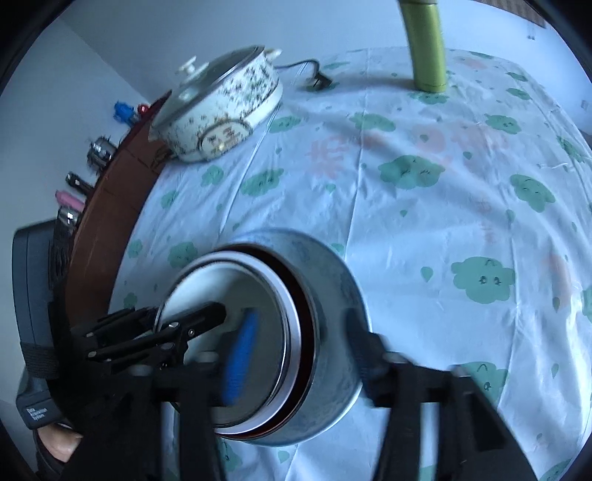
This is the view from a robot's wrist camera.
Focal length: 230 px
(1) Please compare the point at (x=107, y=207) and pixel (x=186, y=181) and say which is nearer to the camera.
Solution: pixel (x=186, y=181)
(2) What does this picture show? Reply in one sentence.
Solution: Black grippers are working around a stack of round dishes on a table covered with a pale cloth patterned with green smiling clouds, with a lidded floral pot and a green cylindrical object further back.
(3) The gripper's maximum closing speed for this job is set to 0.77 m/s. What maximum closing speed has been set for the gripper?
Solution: 0.77 m/s
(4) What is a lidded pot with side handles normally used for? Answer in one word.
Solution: Cooking
